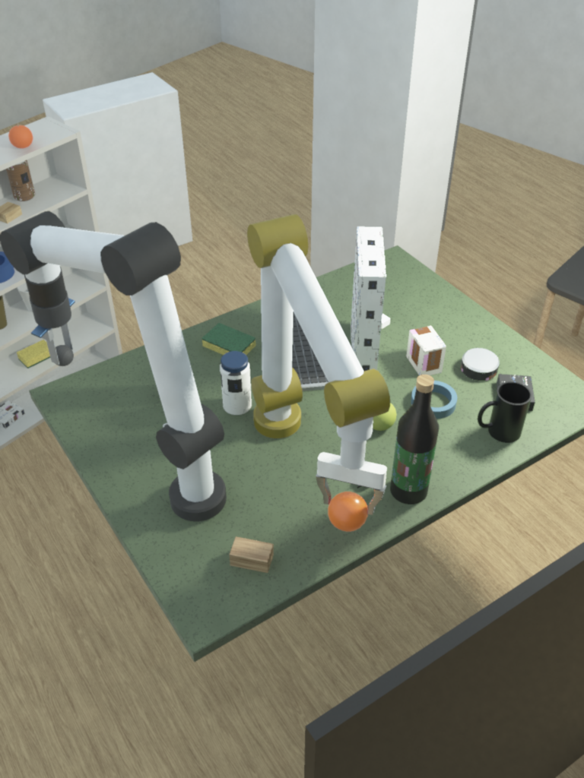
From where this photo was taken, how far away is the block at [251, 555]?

148 centimetres

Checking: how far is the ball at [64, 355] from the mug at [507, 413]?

93 centimetres

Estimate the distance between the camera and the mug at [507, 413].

167 centimetres

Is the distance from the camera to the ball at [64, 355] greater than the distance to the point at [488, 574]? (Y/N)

N

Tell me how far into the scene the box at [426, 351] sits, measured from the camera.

182 centimetres

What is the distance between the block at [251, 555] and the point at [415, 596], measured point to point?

102 centimetres

